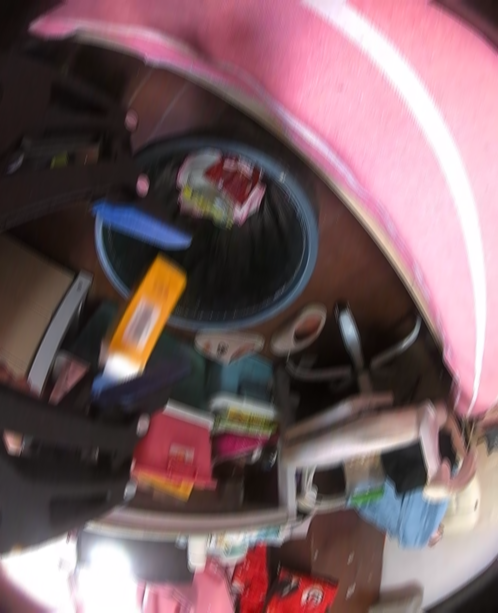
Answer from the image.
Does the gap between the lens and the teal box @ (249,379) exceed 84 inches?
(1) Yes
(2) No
2
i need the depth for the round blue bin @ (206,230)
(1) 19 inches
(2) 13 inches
1
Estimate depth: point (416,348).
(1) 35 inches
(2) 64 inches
1
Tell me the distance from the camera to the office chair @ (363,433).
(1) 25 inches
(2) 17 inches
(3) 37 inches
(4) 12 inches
2
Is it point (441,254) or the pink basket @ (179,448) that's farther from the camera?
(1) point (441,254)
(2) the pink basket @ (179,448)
2
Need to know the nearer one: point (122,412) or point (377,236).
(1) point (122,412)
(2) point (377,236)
1
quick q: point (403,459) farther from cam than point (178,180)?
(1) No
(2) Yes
2
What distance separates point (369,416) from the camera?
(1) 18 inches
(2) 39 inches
1
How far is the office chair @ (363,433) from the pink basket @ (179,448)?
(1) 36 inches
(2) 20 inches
2
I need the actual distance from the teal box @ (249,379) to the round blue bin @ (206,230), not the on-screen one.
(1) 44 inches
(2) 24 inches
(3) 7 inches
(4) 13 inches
2
